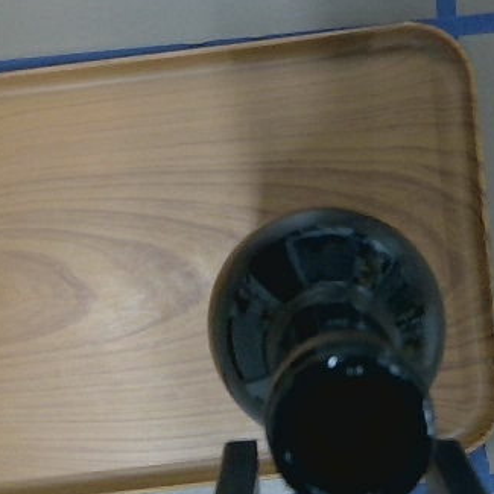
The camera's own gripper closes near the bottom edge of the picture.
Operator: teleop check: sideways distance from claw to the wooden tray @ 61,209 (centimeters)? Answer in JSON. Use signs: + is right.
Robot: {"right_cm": -12.9}
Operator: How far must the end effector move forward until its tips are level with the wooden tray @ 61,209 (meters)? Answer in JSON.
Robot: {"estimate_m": 0.209}
